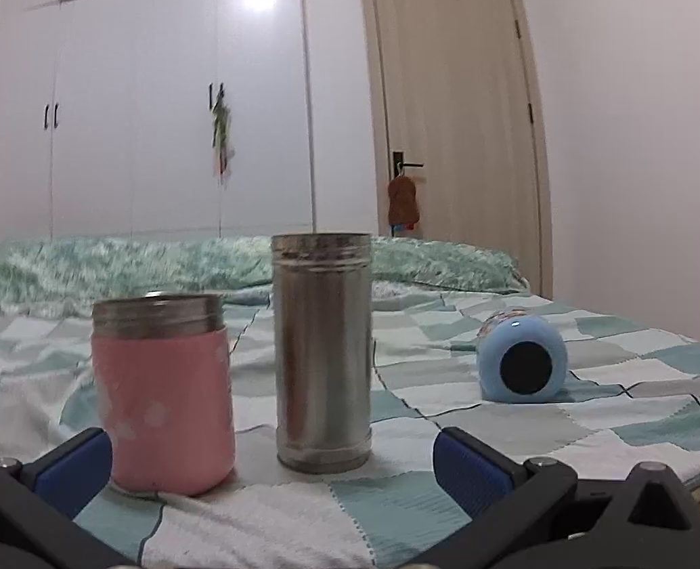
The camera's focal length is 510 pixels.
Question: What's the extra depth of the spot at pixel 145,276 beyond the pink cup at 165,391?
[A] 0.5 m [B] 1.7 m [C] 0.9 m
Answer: C

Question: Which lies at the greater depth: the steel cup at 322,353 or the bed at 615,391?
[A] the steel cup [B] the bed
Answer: B

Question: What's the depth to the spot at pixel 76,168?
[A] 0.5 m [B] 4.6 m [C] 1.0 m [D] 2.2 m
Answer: D

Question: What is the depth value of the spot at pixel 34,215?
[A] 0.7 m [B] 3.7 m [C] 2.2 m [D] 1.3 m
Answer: C

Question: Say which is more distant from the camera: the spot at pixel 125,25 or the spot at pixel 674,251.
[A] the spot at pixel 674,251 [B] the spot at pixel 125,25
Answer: B

